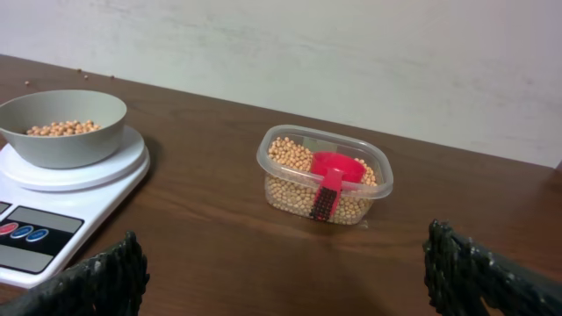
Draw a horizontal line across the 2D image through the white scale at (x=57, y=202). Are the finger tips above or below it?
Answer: In the 2D image, the finger tips are below the white scale at (x=57, y=202).
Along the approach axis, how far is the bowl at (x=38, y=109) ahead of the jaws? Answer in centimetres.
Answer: 24.6 cm along the approach axis.
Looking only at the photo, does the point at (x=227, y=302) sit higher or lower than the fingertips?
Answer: In the photo, the point at (x=227, y=302) appears lower than the fingertips.
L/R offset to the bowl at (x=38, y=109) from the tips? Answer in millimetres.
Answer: Roughly 280 mm left.
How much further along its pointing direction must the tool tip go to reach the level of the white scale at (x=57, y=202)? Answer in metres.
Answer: About 0.161 m along the axis.
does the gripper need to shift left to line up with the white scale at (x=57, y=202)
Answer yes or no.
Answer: Yes
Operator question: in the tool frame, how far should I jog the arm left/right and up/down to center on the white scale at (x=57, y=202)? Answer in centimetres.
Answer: It's 21.9 cm left and 8.6 cm down in the gripper's frame.
